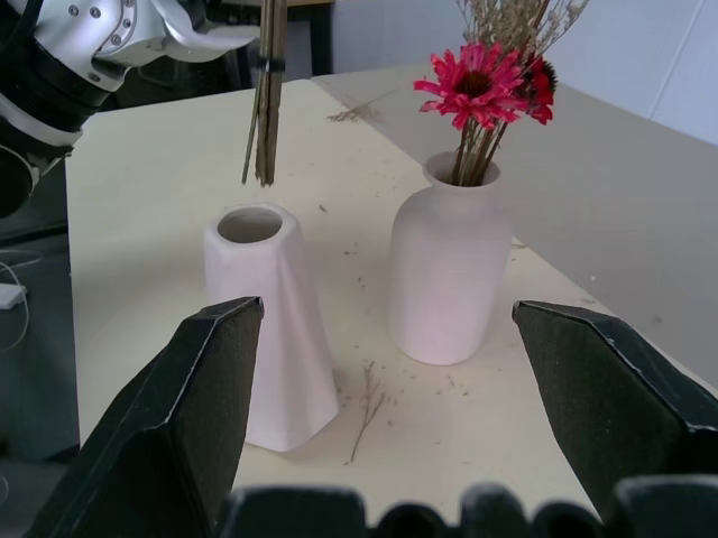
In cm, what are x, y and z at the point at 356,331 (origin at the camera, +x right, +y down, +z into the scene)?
(0.2, 4.8, 34.9)

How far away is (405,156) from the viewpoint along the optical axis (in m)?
0.582

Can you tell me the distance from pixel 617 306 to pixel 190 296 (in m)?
0.365

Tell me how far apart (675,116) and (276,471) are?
2.302 ft

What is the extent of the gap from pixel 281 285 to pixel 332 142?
1.446 ft

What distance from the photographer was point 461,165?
0.869 feet

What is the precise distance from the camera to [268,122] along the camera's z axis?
0.187m

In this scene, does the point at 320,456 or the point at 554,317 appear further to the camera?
the point at 320,456

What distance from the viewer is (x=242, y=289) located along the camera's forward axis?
20.5cm

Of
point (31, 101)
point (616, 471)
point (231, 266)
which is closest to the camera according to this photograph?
point (616, 471)

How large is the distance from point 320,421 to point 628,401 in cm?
22.7

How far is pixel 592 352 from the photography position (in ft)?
0.243

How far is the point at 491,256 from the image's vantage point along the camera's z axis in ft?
0.887

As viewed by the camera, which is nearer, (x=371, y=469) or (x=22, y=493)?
(x=371, y=469)

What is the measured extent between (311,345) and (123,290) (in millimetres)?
226

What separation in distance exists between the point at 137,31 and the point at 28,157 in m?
0.111

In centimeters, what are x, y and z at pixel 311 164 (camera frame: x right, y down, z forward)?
(-5.4, -13.4, 55.9)

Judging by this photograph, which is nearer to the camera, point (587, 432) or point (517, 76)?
point (587, 432)

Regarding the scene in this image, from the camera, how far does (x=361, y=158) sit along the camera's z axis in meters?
0.573

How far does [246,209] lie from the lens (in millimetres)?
219

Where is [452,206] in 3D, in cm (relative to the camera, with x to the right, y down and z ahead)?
(5.6, -3.6, 25.4)

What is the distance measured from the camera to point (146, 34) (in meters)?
0.251

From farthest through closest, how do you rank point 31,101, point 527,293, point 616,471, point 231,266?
point 527,293 → point 31,101 → point 231,266 → point 616,471
